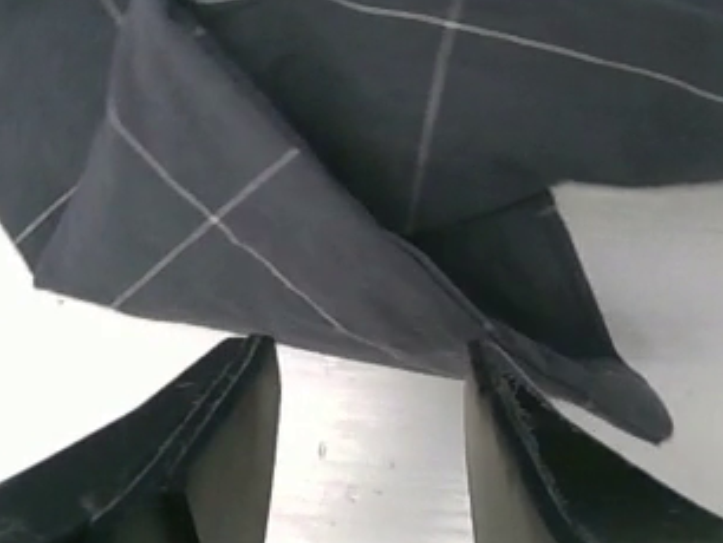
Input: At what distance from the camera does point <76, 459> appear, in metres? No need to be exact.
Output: It's 0.09 m away.
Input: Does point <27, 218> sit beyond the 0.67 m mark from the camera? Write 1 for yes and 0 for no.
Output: 0
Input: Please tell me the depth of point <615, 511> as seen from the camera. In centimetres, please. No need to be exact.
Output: Estimated at 8 cm.
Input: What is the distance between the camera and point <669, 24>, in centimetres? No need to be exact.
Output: Estimated at 19 cm.
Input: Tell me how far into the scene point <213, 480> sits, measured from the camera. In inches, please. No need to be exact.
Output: Approximately 4 in.
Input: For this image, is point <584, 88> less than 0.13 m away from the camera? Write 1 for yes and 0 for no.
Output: 0
